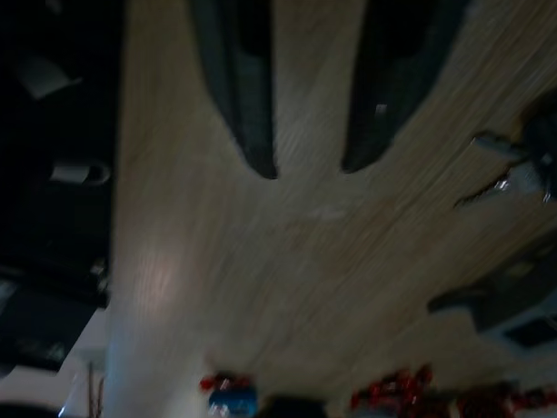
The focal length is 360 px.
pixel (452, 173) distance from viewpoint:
0.190m
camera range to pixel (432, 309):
0.307m
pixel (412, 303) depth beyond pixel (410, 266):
0.040m
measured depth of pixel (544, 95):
0.156m
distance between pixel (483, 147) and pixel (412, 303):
0.162m
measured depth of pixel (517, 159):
0.187m
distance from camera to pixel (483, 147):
0.177m
